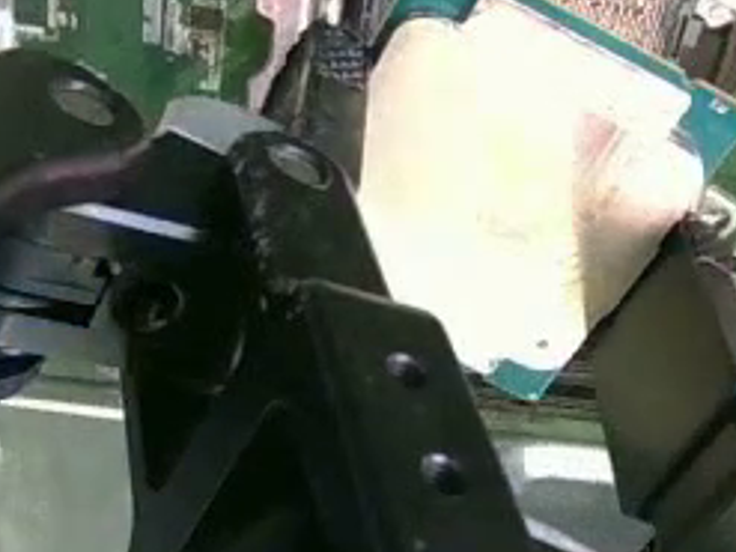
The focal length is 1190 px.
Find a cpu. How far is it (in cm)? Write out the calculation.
Pixel: (522, 183)
Endpoints: (368, 107), (647, 261)
Size in pixels = sqrt((647 - 368)^2 + (261 - 107)^2) = 319 px
Physical size ≈ 4.0 cm
Depth = focal length * physical size / size in pixels = 1190 * 4.0 / 319 = 14.9 cm
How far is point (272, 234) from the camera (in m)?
0.100
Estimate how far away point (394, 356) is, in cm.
8.7
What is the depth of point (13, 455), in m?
0.243
